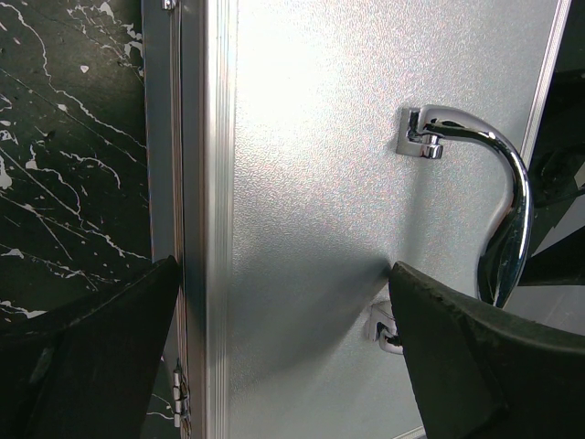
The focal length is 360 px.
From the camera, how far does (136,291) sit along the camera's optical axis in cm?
10.9

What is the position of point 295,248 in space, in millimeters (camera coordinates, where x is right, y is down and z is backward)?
(3, 9, -126)

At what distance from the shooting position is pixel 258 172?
11.1 centimetres

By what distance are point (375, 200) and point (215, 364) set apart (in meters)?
0.08

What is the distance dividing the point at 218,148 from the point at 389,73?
0.214ft

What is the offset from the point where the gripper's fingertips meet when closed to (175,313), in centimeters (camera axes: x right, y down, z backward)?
(-4.6, 2.0, -0.5)

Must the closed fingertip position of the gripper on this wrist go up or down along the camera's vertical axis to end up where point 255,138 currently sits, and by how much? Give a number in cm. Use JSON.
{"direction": "up", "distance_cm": 4.4}

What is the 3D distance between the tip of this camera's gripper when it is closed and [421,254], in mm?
62

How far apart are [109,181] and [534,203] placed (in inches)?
19.53

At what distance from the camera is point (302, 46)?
104 mm

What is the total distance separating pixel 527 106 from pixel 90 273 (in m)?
0.28

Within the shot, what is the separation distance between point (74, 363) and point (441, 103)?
0.14 metres

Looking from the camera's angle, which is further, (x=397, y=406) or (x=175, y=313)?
(x=397, y=406)

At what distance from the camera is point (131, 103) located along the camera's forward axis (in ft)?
0.76

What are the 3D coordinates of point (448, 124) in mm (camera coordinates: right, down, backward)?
(59, -35, -130)

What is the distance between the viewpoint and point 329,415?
0.16 metres

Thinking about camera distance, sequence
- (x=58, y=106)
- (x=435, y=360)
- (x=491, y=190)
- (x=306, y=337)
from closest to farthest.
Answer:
(x=435, y=360) → (x=306, y=337) → (x=491, y=190) → (x=58, y=106)

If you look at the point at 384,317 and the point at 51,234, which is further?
the point at 51,234

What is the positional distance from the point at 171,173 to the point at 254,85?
0.05 meters

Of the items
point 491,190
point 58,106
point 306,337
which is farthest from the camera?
point 58,106

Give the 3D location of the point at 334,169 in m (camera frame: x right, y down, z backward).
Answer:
(0.017, -0.018, -0.123)

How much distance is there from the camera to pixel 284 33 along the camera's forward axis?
0.10 m

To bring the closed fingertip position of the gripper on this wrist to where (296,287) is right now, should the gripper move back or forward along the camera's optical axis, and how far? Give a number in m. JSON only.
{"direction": "back", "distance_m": 0.018}

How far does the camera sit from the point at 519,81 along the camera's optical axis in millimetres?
156

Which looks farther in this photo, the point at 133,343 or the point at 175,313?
the point at 175,313

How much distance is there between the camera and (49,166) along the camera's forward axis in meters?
0.22

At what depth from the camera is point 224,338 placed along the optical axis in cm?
12.4
